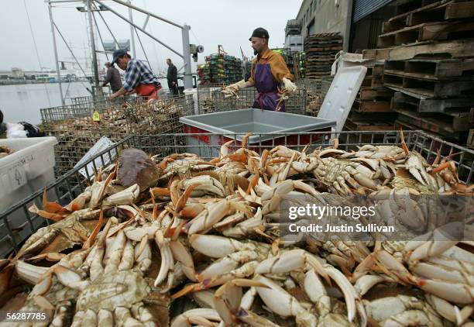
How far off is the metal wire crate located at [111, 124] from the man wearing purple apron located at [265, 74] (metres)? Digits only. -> 1.71
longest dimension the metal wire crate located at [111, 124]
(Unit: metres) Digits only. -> 1.44
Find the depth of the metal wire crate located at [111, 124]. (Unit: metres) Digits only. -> 3.24
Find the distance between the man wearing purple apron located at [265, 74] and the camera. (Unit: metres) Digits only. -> 3.74
